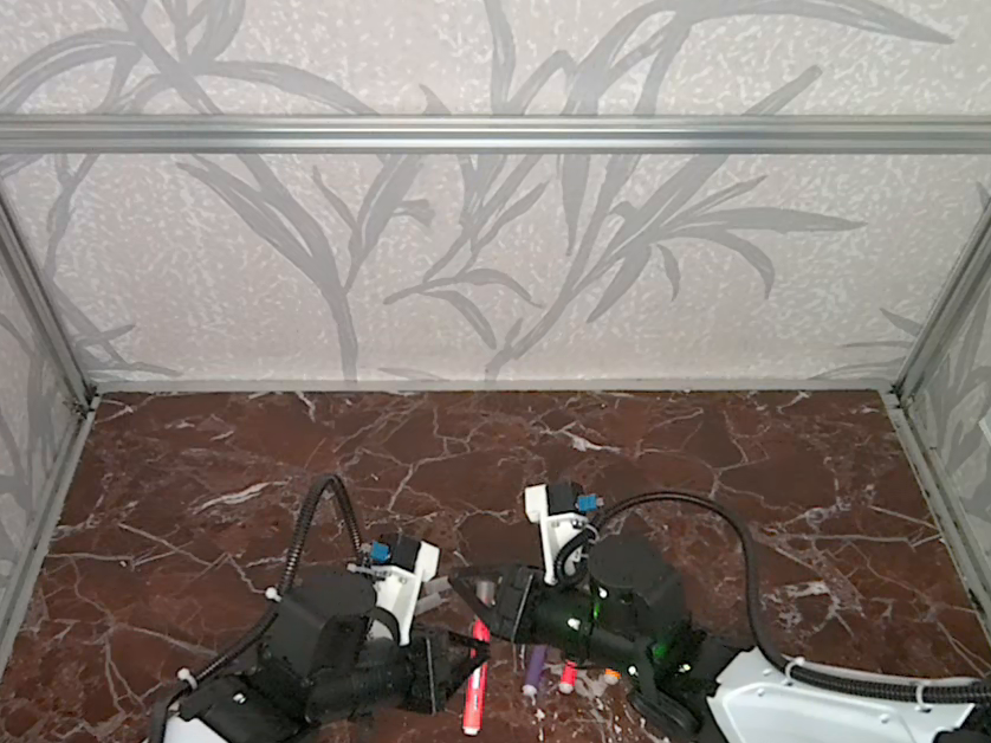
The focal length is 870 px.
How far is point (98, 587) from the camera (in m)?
1.03
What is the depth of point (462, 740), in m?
0.91
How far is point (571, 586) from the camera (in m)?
0.75
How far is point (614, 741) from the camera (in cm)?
91.2
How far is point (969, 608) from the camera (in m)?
1.02
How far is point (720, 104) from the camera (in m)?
0.97
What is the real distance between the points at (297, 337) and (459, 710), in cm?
56.9
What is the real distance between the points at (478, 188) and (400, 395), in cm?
32.0
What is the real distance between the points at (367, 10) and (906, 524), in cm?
87.5
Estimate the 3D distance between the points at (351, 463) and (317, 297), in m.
0.23
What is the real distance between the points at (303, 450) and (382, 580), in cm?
47.4
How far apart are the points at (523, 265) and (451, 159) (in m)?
0.18
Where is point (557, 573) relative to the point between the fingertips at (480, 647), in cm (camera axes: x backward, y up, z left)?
4.9, 7.4, -6.5
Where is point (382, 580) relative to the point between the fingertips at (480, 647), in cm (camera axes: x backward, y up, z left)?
6.5, 7.0, 8.4
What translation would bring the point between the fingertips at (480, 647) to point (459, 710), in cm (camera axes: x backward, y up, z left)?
-13.6, -9.6, 1.9
